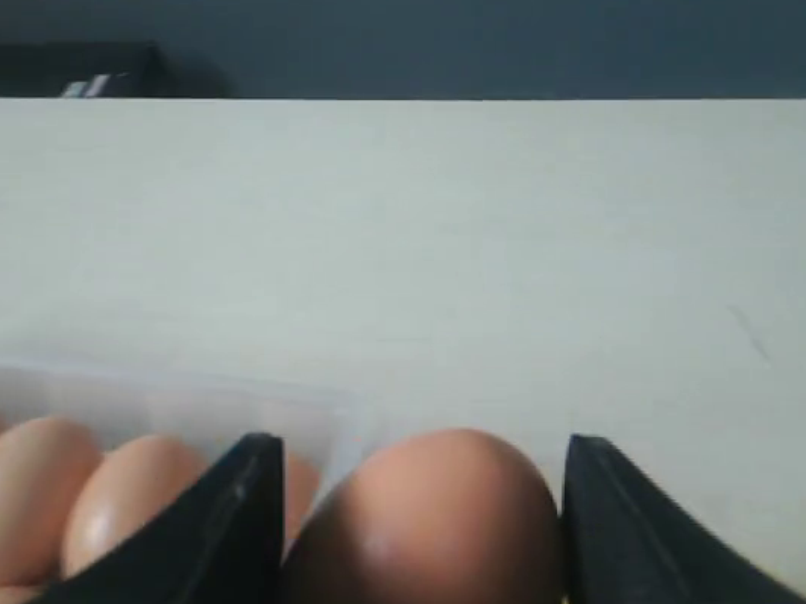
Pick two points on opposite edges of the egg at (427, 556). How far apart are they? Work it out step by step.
True size ≈ 3.9 cm
Endpoints: (287, 556), (560, 556)
Size in the image = 560 − 287 = 273 px
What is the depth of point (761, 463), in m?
0.249
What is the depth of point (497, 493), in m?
0.106
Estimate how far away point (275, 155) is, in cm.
38.8
